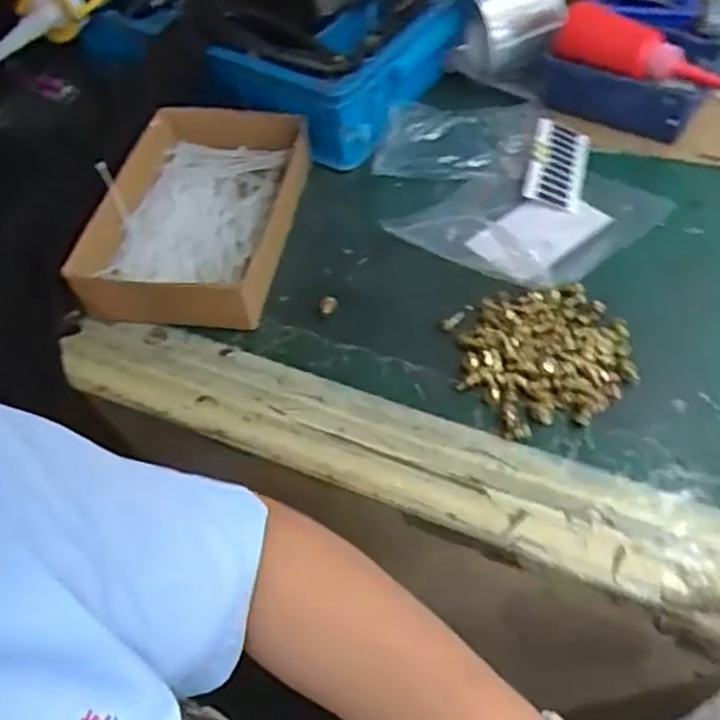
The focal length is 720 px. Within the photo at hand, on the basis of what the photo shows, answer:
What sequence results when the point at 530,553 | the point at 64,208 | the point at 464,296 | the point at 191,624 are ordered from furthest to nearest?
1. the point at 64,208
2. the point at 464,296
3. the point at 530,553
4. the point at 191,624

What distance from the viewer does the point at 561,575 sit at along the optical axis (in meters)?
0.422

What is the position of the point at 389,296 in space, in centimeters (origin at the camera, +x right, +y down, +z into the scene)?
(2.3, -4.9, 55.9)

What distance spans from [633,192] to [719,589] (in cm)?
33.6

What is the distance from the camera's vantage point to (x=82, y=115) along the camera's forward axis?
0.724 metres

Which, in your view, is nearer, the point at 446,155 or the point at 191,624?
the point at 191,624

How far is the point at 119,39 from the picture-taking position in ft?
2.396

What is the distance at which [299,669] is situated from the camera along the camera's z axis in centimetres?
35.2

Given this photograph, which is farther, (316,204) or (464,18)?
(464,18)

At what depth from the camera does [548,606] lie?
0.464 meters

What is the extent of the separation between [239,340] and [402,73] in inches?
11.41

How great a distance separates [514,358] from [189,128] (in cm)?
37.8

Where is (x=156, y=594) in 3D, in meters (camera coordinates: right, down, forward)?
(-0.086, 0.100, 0.306)

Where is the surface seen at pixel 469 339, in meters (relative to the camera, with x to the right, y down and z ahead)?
(0.079, -0.015, 0.516)

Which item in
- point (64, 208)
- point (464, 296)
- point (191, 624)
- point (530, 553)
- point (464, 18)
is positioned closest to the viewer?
point (191, 624)

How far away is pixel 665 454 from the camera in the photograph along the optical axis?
1.485ft

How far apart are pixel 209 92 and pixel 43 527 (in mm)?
471

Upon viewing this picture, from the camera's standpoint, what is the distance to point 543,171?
61.3 cm

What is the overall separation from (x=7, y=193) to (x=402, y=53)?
0.377m

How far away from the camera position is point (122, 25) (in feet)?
2.386

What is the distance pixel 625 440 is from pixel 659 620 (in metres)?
0.110

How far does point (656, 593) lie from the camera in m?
0.402
